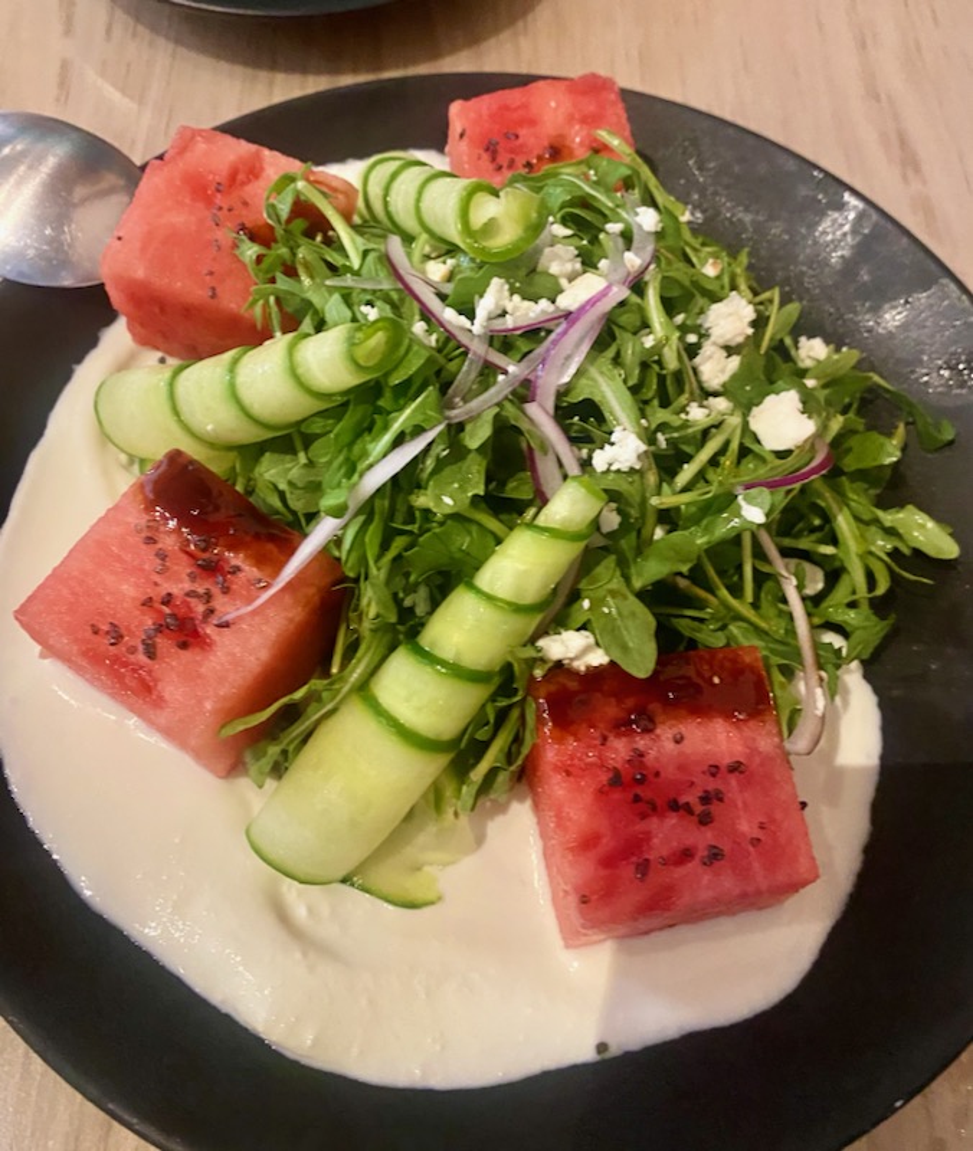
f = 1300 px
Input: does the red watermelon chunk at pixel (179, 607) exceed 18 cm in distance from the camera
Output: yes
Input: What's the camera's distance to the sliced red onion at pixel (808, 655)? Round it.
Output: 28 cm
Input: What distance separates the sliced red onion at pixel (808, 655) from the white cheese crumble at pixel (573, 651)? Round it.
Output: 6 cm
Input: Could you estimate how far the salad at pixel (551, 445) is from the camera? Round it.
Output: 28 cm
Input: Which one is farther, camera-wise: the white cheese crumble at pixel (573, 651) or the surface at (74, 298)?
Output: the surface at (74, 298)
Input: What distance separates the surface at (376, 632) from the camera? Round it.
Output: 28 cm
